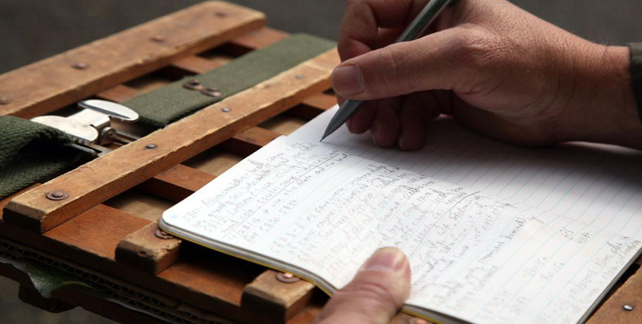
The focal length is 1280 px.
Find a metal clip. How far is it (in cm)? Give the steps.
Position in the image: (93, 125)
Opposite edges: (31, 120), (136, 120)
Size in the image = 136 - 31 = 105 px
Real size ≈ 5.5 cm
Distance from the camera = focal length · real size / size in the image = 1280 · 5.5 / 105 = 67.0 cm
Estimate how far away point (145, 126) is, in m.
0.69
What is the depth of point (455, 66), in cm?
65.0
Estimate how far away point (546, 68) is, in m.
0.67
